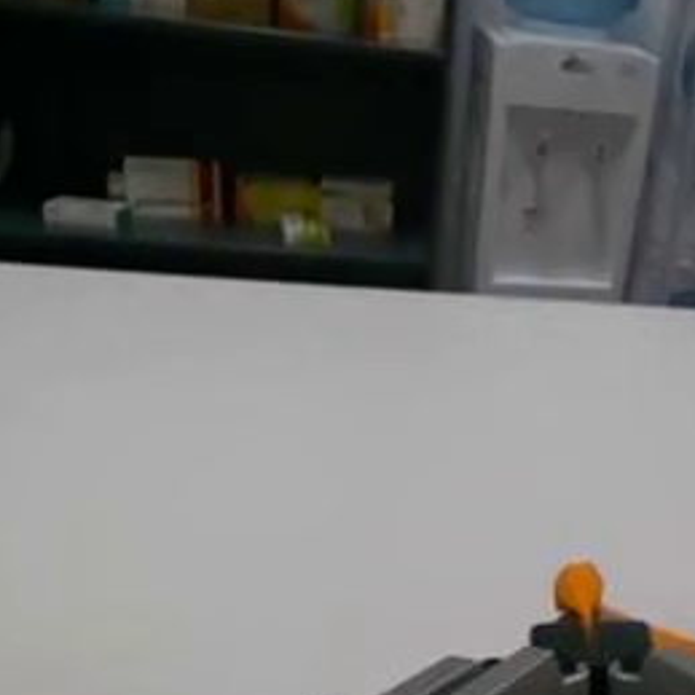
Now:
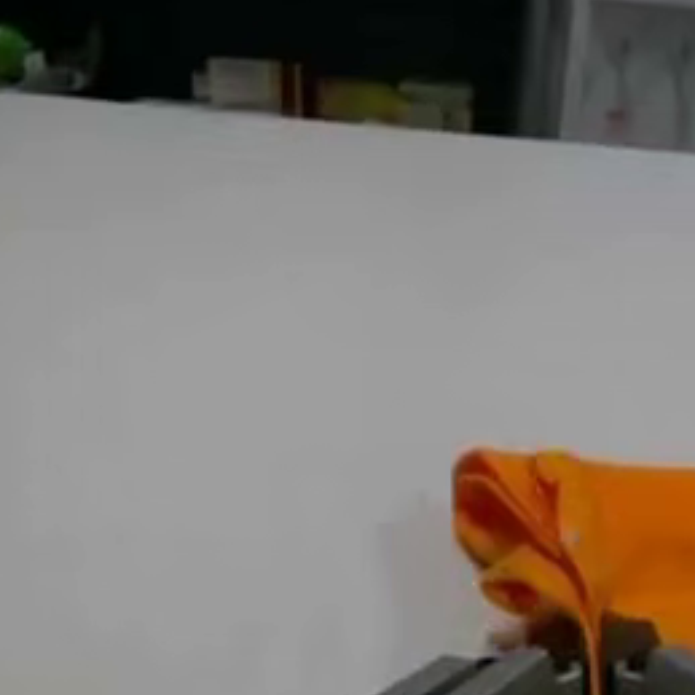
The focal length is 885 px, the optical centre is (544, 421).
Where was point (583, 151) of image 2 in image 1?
[495, 305]
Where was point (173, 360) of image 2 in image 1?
[68, 605]
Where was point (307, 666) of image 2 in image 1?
out of view
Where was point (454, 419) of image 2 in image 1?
[359, 663]
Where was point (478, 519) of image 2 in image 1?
out of view
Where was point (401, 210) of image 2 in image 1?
[311, 391]
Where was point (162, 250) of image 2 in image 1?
[61, 458]
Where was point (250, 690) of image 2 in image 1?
out of view
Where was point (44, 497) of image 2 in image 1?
out of view
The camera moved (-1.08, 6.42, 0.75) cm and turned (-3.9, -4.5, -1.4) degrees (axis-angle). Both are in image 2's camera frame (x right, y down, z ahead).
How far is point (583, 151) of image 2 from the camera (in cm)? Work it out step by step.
Match in image 1: (495, 305)
Lens distortion: small
Corrected for the turn = (495, 305) rotated by (3.9, 4.5, 1.4) degrees = (568, 243)
Disparity in y = 243 - 151 = 92 px
Pixels from centre = 243 - 421 = -178 px
Depth = (focal length * move down - pixels from centre * move ahead) / disparity = (885 * 6.42 - (-178) * 0.75) / 92 = (5681.7 - (-133.5)) / 92 = 5815.2 / 92 = 63.2 cm
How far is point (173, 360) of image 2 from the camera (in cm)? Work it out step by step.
Match in image 1: (68, 605)
Lens distortion: small
Corrected for the turn = (68, 605) rotated by (3.9, 4.5, 1.4) degrees = (155, 527)
Disparity in y = 527 - 360 = 167 px
Pixels from centre = 527 - 421 = 106 px
Depth = (focal length * move down - pixels from centre * move ahead) / disparity = (885 * 6.42 - 106 * 0.75) / 167 = (5681.7 - 79.5) / 167 = 5602.2 / 167 = 33.5 cm
